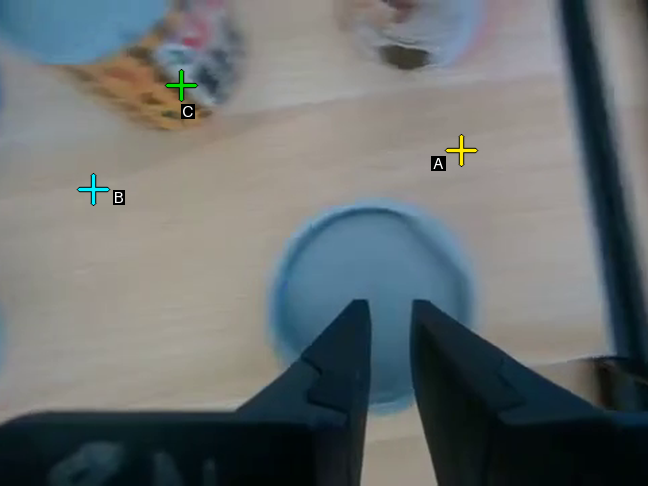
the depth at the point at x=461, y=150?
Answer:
16.2 cm
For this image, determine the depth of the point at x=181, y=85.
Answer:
15.2 cm
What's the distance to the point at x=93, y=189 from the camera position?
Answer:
18.1 cm
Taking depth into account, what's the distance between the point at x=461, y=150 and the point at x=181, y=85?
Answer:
10.2 cm
